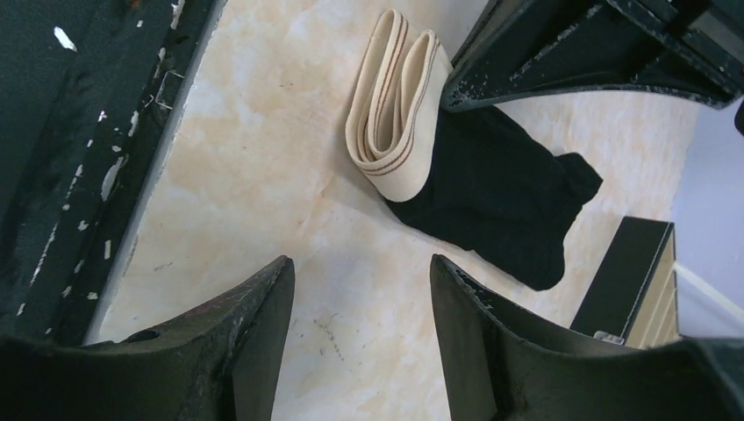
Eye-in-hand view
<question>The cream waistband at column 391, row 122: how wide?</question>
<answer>3.8 centimetres</answer>
